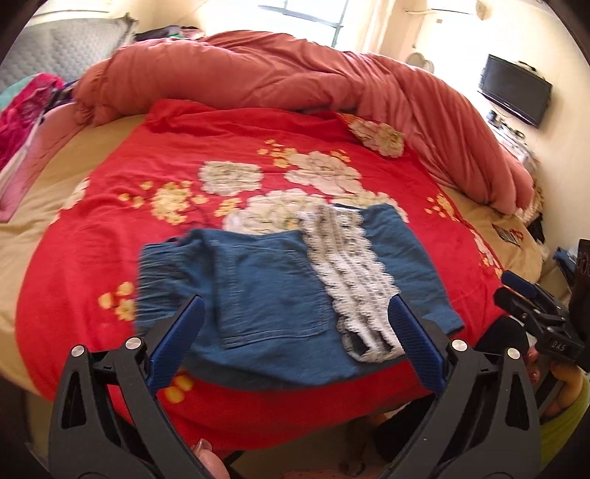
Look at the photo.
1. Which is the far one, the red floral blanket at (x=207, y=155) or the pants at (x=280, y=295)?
The red floral blanket.
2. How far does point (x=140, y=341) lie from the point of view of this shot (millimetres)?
Approx. 64 mm.
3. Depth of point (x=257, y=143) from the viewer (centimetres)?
Approx. 48.6 cm.
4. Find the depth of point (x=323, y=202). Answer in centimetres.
Approx. 36.6 cm.
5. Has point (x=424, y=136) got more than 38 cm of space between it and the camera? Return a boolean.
True
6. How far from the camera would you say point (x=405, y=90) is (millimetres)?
Approx. 569 mm.
